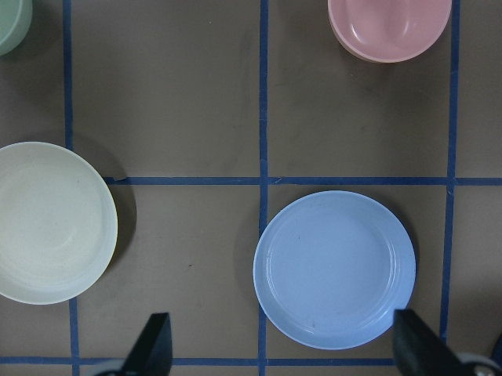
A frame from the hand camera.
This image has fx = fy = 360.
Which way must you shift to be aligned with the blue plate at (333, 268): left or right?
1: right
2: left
1

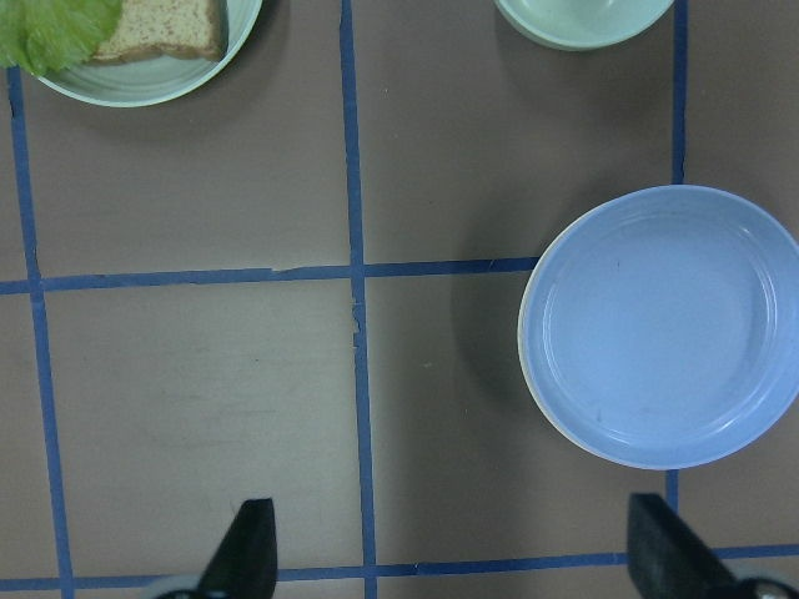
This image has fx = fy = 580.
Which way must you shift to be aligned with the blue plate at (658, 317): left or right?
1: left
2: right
2

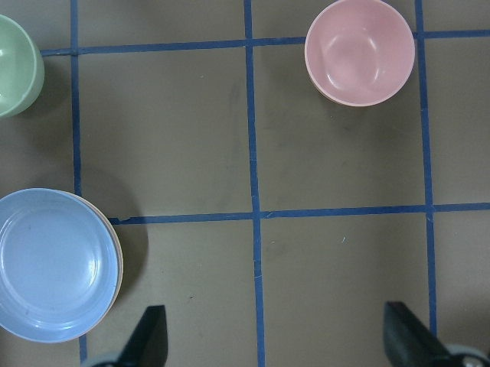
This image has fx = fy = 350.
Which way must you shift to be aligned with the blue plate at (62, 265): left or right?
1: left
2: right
1

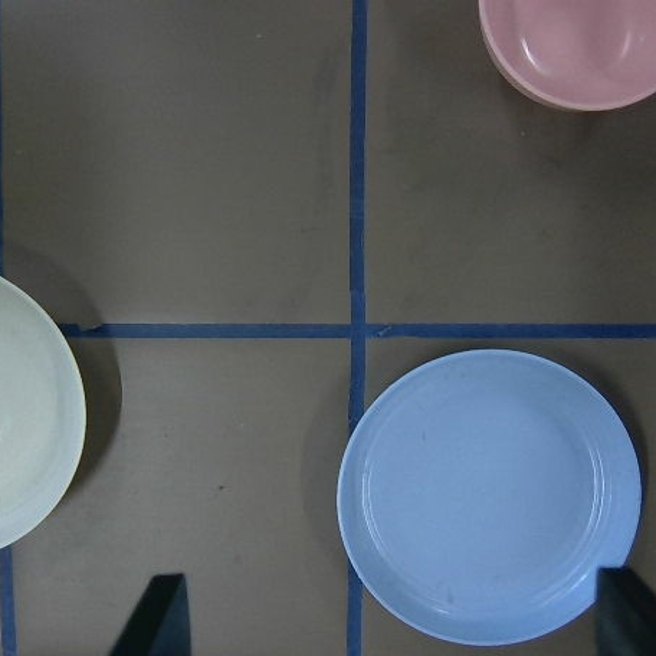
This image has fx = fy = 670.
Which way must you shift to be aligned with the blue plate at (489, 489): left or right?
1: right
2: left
1

